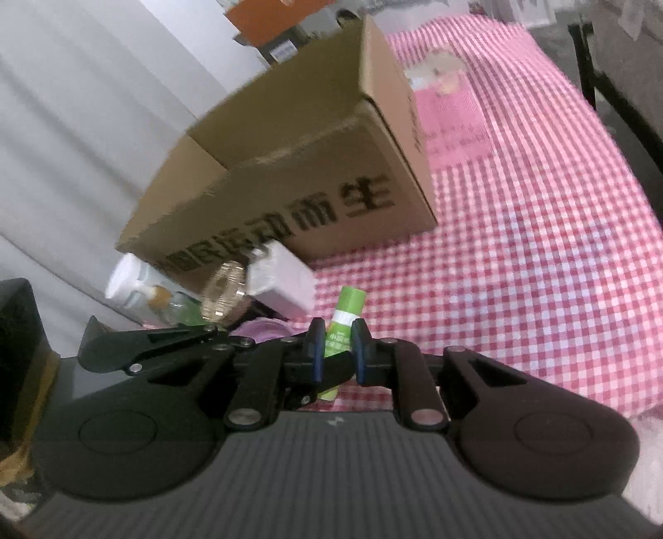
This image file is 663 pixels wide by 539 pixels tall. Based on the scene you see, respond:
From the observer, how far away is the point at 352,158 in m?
0.16

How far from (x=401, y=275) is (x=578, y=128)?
7.53 inches

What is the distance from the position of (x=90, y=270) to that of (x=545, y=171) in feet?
4.39

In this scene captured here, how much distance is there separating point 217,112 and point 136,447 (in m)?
0.42

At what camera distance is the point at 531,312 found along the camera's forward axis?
14.3 centimetres

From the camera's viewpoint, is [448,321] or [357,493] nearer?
[357,493]

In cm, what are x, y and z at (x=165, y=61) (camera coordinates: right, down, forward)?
(-83.9, -96.3, 112.6)

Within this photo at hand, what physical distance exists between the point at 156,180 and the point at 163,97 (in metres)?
1.29

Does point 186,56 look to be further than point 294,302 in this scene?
Yes

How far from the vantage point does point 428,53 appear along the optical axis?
1.133 feet

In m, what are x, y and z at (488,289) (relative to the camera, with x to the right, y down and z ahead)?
(0.090, 0.020, 0.165)

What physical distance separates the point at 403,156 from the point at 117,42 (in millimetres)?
1720

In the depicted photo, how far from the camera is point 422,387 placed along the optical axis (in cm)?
6.9

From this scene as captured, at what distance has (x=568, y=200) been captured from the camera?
157mm

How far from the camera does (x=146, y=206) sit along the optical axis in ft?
1.07

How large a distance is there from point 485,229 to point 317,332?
0.447ft

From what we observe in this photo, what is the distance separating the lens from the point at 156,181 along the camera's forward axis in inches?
13.50

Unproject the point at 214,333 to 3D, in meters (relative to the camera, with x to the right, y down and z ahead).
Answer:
(-0.072, 0.046, 0.169)

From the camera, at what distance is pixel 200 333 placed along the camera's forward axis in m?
0.16

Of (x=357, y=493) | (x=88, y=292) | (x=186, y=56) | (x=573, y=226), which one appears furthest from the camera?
(x=186, y=56)

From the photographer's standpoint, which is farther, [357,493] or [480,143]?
[480,143]

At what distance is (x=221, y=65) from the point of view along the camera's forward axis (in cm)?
129.3

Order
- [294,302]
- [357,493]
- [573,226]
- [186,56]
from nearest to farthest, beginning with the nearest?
[357,493], [573,226], [294,302], [186,56]
